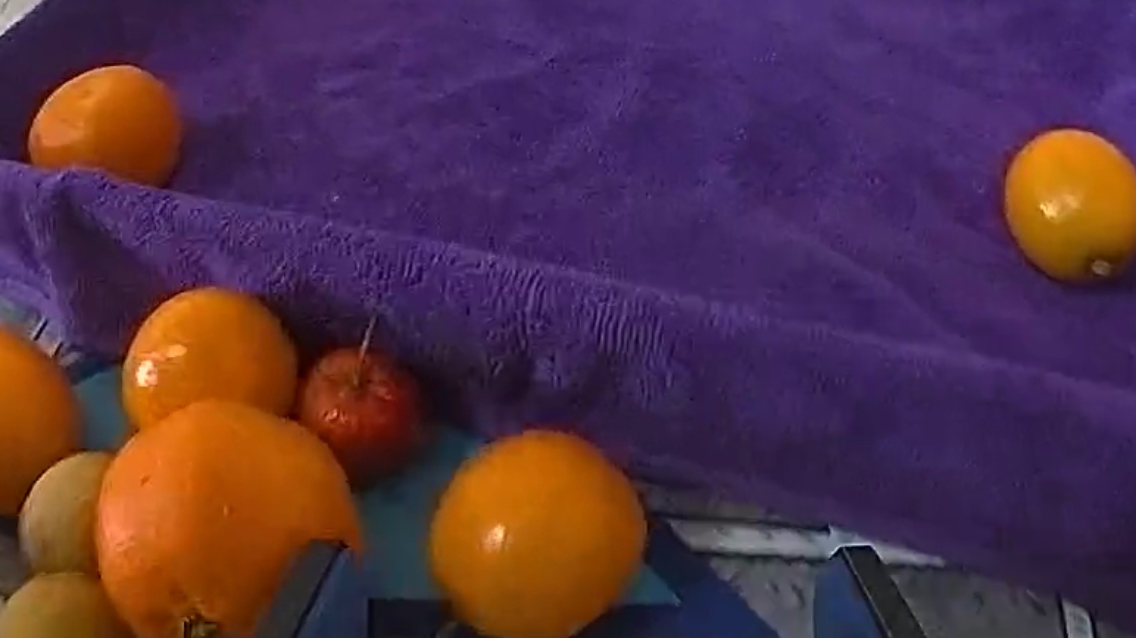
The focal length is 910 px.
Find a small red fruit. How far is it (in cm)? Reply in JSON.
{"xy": [361, 399], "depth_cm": 14.9}
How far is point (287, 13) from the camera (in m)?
0.267
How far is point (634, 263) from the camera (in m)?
0.188
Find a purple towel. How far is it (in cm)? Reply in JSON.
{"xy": [655, 147], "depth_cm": 21.4}
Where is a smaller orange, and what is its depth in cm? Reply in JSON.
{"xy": [1071, 194], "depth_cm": 17.0}
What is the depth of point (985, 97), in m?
0.234
